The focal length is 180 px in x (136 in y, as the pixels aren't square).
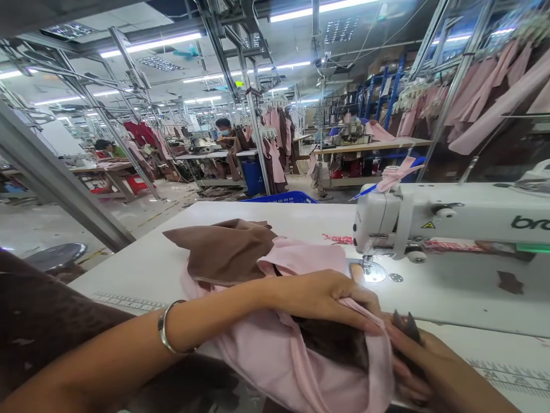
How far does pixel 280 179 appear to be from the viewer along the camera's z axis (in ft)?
7.464

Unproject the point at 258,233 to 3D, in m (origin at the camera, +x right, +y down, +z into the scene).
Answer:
(-0.034, 0.075, 0.376)

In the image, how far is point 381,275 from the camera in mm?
333

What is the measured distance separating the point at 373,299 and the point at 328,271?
54 millimetres

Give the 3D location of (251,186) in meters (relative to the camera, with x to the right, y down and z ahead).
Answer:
(-0.311, -0.354, 2.417)

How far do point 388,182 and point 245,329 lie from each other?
0.309 meters

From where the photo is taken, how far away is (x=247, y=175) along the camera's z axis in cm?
227.8

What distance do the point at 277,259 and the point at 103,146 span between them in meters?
3.527

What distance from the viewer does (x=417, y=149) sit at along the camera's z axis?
68.59 inches

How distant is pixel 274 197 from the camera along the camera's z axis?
1783 mm

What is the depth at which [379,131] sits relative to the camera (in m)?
1.786

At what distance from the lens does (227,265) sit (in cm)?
30.6

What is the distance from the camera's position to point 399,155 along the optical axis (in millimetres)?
1780

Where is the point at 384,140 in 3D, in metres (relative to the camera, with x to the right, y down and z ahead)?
(1.102, -0.884, 1.814)

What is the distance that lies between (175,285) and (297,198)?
1.458m

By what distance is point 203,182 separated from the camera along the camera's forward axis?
2615mm

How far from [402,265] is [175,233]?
46.0 centimetres
